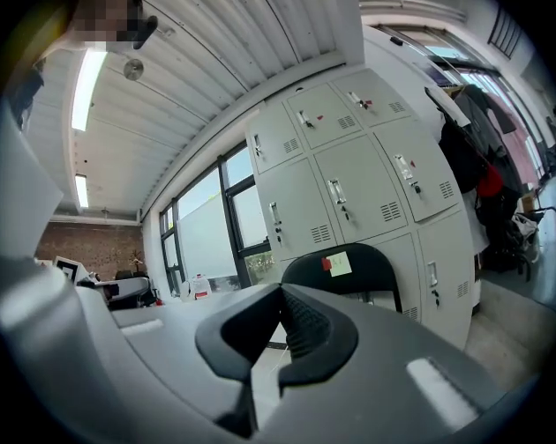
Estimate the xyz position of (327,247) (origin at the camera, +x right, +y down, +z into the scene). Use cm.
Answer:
(19.6, 10.0, 50.0)

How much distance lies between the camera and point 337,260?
17.73 inches

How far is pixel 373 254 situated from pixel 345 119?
59.8 cm

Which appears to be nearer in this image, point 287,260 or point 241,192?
point 287,260

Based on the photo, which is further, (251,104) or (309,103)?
(251,104)

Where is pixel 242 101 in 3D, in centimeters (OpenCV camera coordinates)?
(-45.5, -149.2, 127.9)

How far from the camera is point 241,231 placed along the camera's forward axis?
1.650 m

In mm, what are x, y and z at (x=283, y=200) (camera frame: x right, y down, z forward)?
(26, -98, 591)

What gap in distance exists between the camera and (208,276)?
1.851 metres

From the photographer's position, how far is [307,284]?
488 millimetres

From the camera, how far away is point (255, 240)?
5.088ft

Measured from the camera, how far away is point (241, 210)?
1662mm

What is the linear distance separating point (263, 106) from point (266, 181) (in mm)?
1321

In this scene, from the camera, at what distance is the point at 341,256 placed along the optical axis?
0.446 meters

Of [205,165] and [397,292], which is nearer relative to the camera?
[397,292]

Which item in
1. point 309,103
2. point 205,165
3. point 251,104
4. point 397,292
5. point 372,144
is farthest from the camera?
point 205,165

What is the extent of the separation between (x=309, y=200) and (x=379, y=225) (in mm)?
292

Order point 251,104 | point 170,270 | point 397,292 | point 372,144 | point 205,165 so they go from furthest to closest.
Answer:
point 170,270
point 205,165
point 251,104
point 372,144
point 397,292

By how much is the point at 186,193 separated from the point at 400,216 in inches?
121.18

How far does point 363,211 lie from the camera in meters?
0.450

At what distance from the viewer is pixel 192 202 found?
7.289 feet

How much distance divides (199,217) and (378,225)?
7.739ft

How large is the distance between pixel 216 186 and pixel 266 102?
4.484 feet
